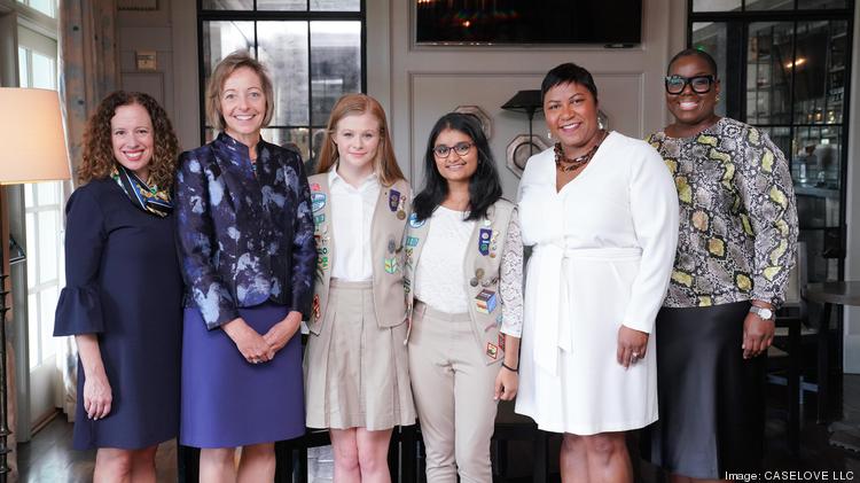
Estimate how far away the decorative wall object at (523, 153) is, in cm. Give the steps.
Edges: (540, 135), (507, 169)
Actual size ≈ 29.7 cm
Size in the image = √((540 - 507)² + (169 - 135)²) = 47 px
Focal length ≈ 790 px
Depth = focal length × actual size / size in the image = 790 × 29.7 / 47 = 499.2 cm
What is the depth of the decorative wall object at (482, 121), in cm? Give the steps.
Edges: (457, 106), (493, 135)
Actual size ≈ 29.1 cm
Size in the image = √((493 - 457)² + (135 - 106)²) = 46 px
Depth = focal length × actual size / size in the image = 790 × 29.1 / 46 = 499.8 cm
